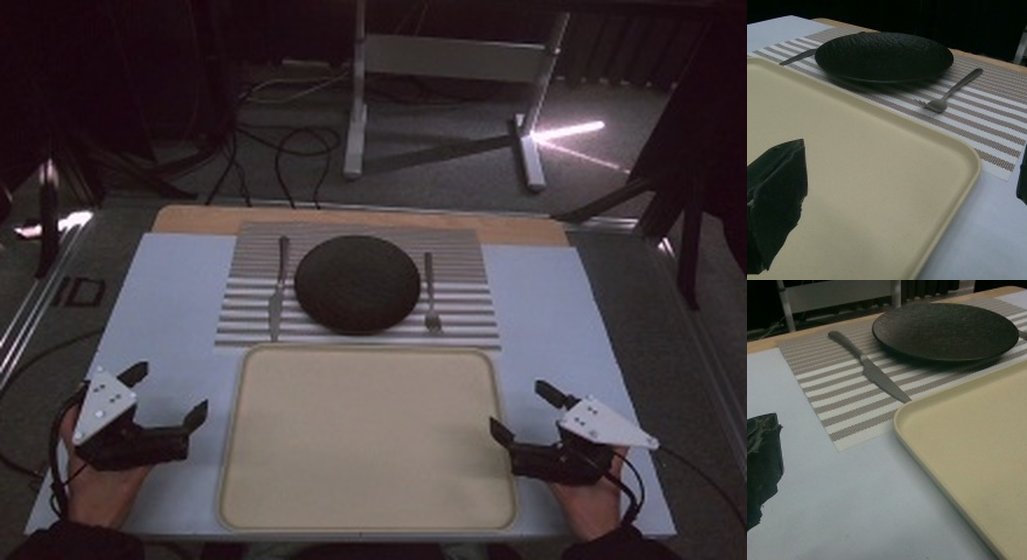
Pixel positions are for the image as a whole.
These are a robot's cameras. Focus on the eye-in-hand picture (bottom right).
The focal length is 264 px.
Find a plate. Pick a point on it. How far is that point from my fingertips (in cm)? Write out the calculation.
Where the fingertips would meet: pixel (909, 432), depth: about 11.4 cm
Plate: pixel (944, 329), depth: about 41.5 cm
Ahead = object depth - fingertip depth = 41.5 - 11.4 = 30.1 cm
Right of the fingertips: about 8.1 cm
Down from the fingertips: about -14.3 cm
Distance = sqrt(ahead^2 + right^2 + down^2) = sqrt(30.1^2 + 8.1^2 + (-14.3)^2) = 34.3 cm
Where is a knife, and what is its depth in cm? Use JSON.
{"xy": [868, 366], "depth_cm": 34.4}
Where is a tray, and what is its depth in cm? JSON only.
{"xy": [1016, 427], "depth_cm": 24.9}
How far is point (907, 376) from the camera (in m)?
0.327
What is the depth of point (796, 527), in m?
0.183
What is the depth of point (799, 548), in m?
0.172
